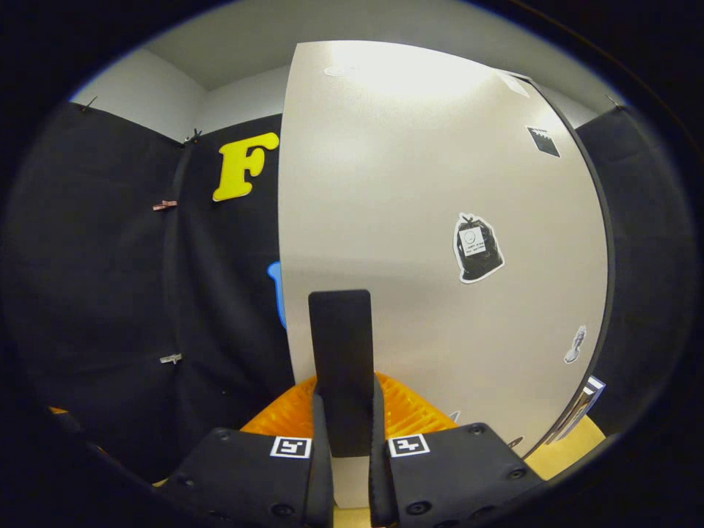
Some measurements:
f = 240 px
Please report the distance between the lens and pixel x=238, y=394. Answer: around 66.4cm
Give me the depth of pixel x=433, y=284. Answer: around 15.5cm
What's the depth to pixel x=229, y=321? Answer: around 67.5cm
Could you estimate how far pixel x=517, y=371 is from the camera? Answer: around 15.8cm
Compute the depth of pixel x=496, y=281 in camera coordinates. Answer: around 15.9cm
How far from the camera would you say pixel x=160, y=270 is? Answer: around 61.1cm
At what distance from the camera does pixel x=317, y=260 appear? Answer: around 14.6cm
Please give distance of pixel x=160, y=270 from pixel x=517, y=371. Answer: around 93.1cm
